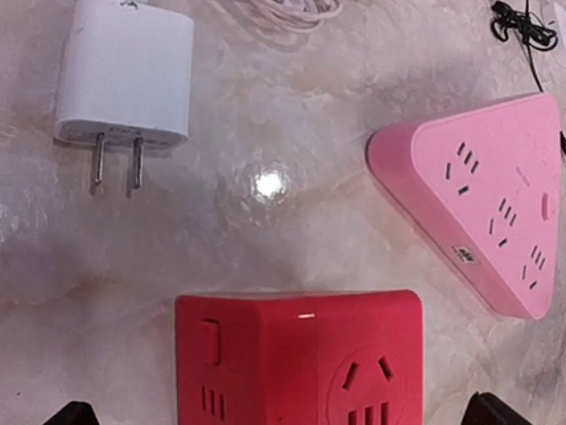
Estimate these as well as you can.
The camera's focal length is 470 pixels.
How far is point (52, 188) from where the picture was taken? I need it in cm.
13.8
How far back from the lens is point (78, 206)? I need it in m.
0.143
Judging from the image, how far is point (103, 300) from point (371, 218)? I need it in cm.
12.5
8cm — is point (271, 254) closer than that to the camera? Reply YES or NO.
NO
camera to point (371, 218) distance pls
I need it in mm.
214
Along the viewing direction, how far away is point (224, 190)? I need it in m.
0.173
